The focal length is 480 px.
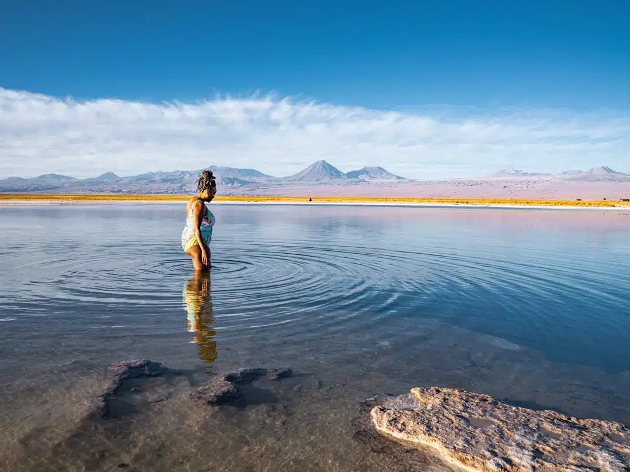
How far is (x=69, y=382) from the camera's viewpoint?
5479mm

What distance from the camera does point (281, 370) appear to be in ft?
19.7

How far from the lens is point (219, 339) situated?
7087 millimetres

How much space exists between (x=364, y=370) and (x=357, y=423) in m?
1.35

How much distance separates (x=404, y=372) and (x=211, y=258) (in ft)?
33.7

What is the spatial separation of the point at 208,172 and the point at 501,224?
1066 inches

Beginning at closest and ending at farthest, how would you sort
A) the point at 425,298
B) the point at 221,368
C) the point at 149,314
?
1. the point at 221,368
2. the point at 149,314
3. the point at 425,298

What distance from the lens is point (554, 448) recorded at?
430 cm

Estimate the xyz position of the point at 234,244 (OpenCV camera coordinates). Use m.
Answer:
(-3.21, 0.35, 19.26)

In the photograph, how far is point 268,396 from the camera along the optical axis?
5.32 meters

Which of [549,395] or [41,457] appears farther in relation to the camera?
[549,395]

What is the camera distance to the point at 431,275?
13135 millimetres

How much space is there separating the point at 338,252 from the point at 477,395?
12150mm

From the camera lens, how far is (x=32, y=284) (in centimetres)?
1069

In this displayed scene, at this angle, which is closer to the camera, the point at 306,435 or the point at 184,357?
the point at 306,435

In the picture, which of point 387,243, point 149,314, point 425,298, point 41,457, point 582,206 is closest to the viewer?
point 41,457

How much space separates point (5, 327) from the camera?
24.5 feet

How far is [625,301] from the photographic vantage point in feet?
34.4

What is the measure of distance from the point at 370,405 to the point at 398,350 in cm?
185

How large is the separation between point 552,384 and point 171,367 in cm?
466

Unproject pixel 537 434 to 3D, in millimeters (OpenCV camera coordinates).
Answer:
(2053, 1840, 4541)

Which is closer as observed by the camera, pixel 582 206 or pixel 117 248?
pixel 117 248

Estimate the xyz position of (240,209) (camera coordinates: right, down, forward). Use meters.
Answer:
(-8.87, -3.09, 56.92)
